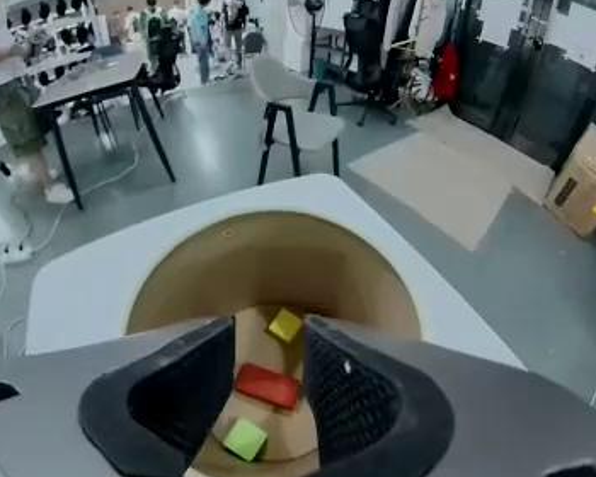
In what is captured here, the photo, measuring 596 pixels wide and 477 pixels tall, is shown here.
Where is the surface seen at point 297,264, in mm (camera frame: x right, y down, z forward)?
(-1, 25, 241)

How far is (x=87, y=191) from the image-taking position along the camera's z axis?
5.024 ft

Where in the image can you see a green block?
(242, 438)

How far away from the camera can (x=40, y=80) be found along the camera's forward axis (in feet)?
6.231

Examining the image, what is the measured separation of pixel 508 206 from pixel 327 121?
5.057ft

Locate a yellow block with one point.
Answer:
(285, 326)

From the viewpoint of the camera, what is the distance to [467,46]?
7.065 ft

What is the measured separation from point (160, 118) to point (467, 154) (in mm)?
3142

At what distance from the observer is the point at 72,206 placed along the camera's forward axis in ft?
4.667

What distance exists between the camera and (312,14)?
228.5 cm

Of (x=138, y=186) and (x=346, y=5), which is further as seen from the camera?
(x=346, y=5)

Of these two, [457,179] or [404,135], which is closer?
[457,179]

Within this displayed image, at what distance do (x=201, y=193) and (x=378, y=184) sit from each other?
47.87 inches

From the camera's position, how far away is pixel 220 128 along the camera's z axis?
222.1 cm

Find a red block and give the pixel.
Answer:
(268, 385)

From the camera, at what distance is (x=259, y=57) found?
3.856ft

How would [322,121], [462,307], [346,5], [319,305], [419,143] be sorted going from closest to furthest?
1. [319,305]
2. [462,307]
3. [322,121]
4. [419,143]
5. [346,5]

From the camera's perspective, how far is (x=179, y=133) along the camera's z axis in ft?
6.960

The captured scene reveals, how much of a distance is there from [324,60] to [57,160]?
3.602m

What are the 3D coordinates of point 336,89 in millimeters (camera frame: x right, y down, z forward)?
(533, -1897, 2960)
